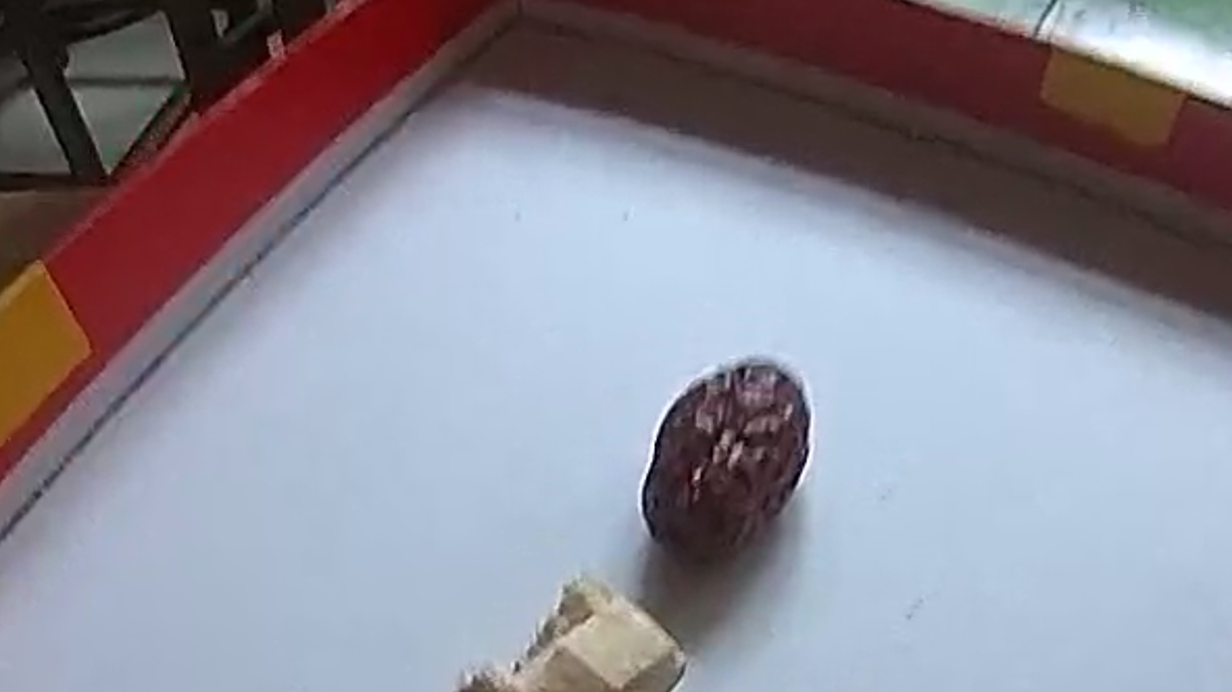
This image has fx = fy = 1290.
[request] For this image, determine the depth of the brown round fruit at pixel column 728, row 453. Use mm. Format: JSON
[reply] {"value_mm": 164}
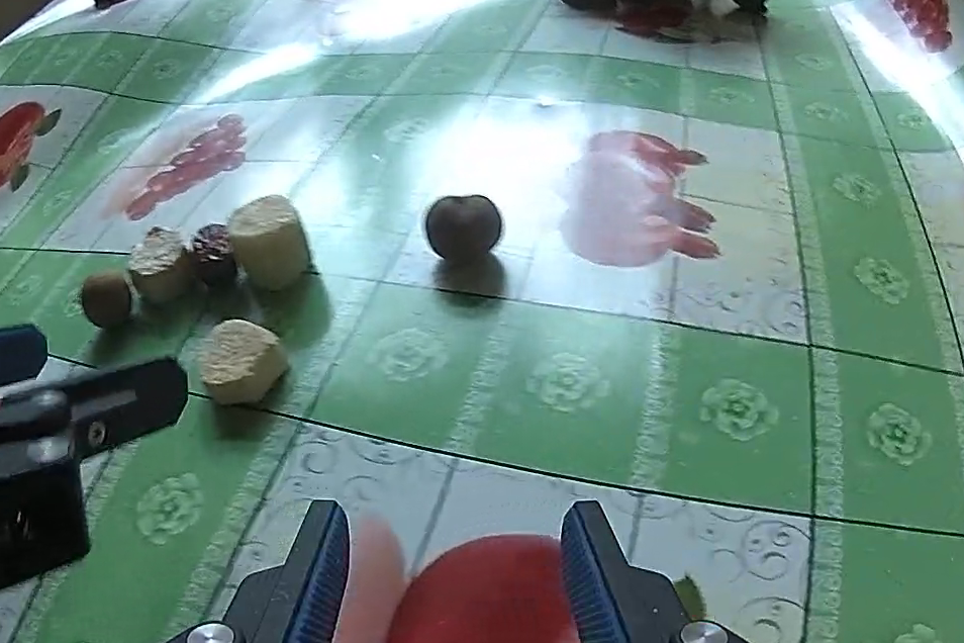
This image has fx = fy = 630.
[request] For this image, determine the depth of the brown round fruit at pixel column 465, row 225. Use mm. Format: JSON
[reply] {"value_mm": 198}
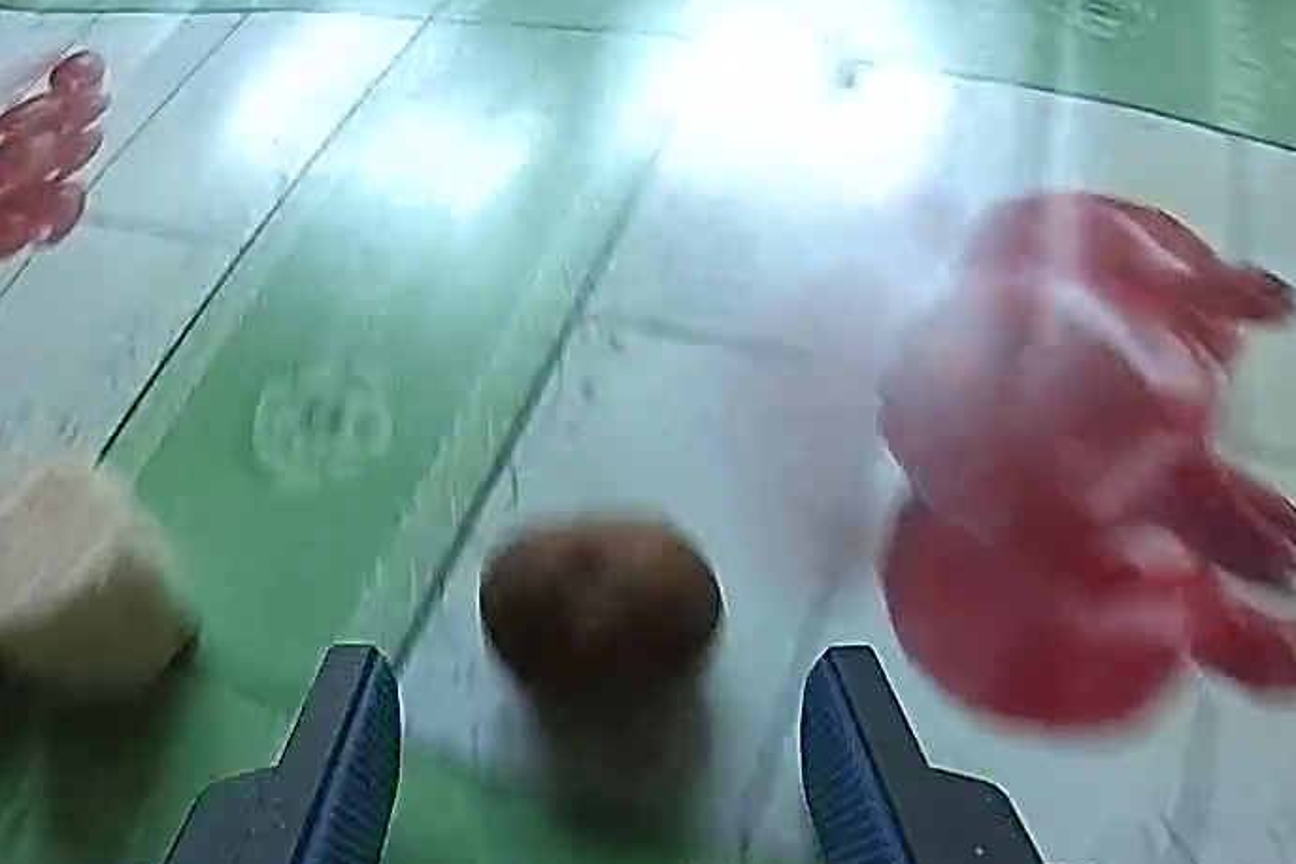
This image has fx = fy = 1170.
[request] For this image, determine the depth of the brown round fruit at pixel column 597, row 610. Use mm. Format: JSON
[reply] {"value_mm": 120}
